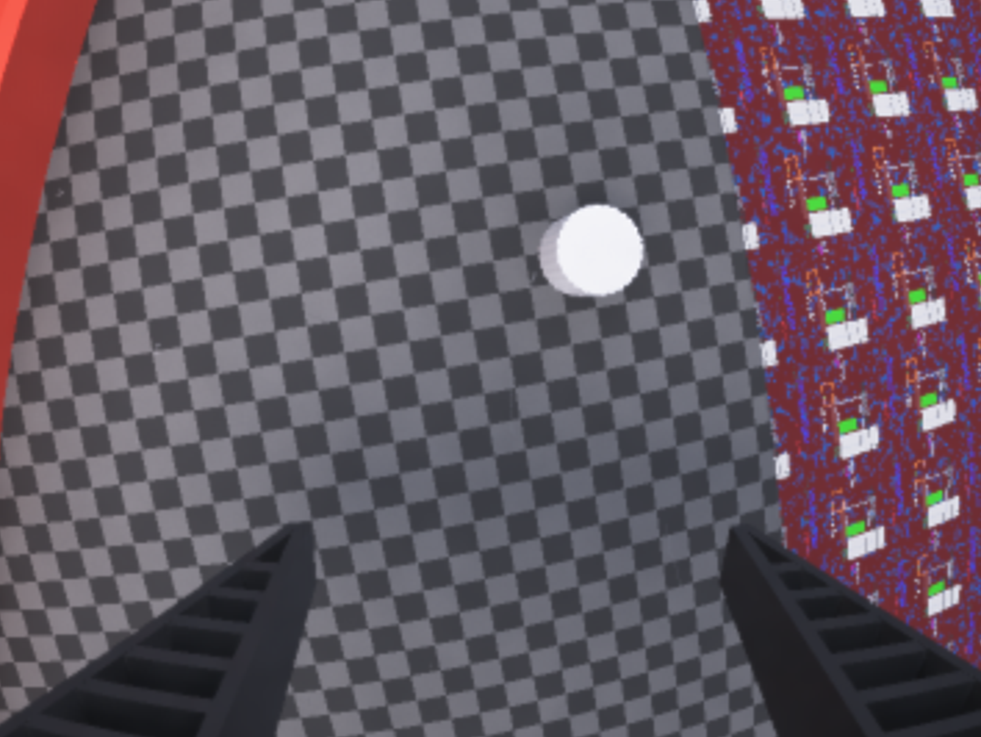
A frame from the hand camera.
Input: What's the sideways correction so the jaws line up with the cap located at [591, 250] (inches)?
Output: Taken left-right from the claw, the cap located at [591, 250] is located 0.7 inches right.
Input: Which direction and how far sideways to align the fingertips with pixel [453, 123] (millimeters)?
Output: Taken left-right from the claw, pixel [453, 123] is located 15 millimeters left.
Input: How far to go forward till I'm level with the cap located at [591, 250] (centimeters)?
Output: The gripper's remaining advance to be level with the cap located at [591, 250] is 5.4 centimeters.
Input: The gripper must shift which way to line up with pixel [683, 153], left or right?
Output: Relative to my fingers, pixel [683, 153] is on my right.
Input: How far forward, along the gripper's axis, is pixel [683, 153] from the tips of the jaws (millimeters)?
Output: Projected onto the approach axis, the distance from the fingertips to pixel [683, 153] comes to 86 millimeters.
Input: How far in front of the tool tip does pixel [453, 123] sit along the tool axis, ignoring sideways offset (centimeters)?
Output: The forward offset of pixel [453, 123] from the gripper's fingertips along the gripper's axis is 7.9 centimeters.
